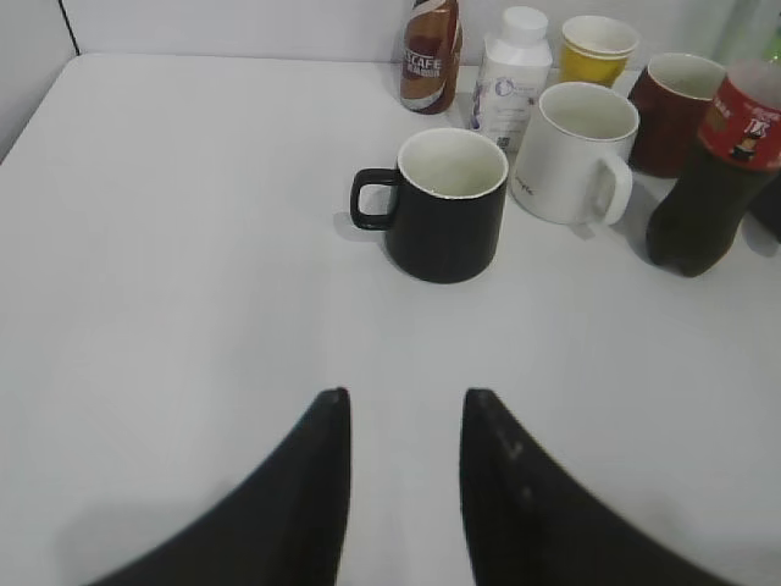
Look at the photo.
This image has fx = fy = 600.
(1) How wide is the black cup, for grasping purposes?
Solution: Best guess: 10.9 centimetres.
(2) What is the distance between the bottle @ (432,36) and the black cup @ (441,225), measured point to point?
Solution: Approximately 23.4 centimetres.
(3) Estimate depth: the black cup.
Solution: I'd estimate 41.2 centimetres.
